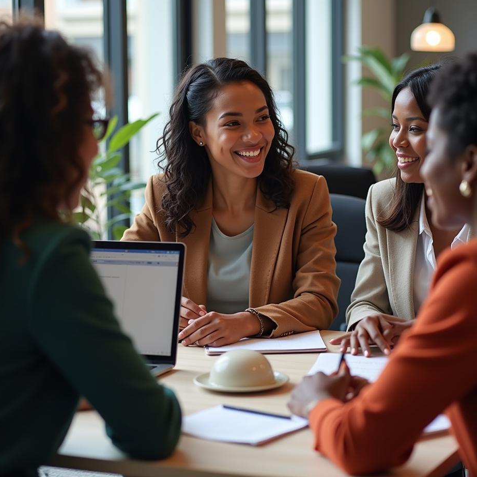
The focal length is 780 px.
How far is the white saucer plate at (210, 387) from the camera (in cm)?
145.3
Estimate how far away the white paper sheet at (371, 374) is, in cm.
159.1
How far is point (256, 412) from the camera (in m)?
1.330
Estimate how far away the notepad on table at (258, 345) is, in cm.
178.8
